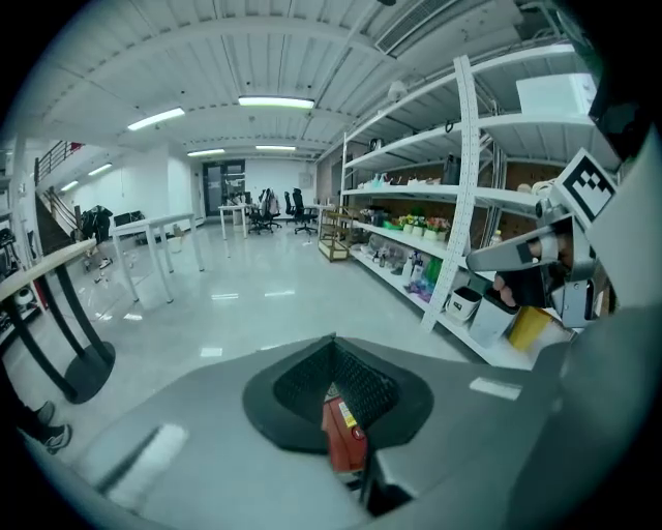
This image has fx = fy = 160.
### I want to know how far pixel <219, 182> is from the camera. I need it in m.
4.851

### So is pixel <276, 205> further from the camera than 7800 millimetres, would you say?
no

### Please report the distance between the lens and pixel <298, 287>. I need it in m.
1.552

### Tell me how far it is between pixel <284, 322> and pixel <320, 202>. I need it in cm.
519.4

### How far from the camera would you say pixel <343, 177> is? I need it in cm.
229.0

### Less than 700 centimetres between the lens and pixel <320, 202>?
yes

